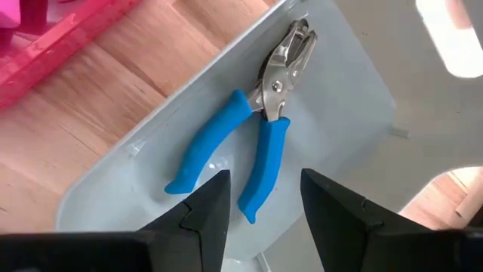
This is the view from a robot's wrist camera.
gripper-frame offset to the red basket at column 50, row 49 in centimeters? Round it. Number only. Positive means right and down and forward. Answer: -10, -5, 2
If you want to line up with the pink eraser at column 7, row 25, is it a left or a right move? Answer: left
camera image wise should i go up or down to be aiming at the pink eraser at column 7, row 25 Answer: up
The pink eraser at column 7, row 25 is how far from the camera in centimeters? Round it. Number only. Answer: 12
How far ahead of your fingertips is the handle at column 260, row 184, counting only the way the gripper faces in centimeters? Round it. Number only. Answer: 5
